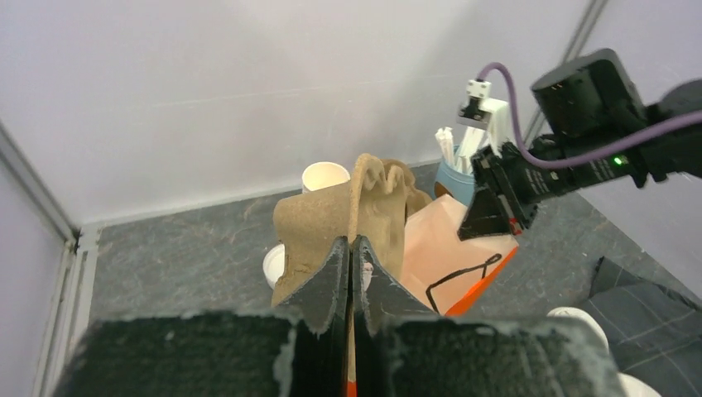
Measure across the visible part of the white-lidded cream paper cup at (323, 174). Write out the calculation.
True size ≈ 8.4 cm
Opposite edges: (302, 179), (345, 169)
Size in pixels = √((345 − 302)² + (179 − 169)²) = 44 px
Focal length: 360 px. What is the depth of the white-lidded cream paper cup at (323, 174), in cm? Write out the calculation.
Depth = focal length × true size / size in pixels = 360 × 8.4 / 44 = 68.7 cm
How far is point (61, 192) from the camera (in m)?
0.675
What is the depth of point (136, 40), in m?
0.555
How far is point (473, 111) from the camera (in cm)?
39.1
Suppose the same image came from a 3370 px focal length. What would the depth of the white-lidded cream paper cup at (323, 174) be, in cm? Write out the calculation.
Depth = focal length × true size / size in pixels = 3370 × 8.4 / 44 = 643.4 cm
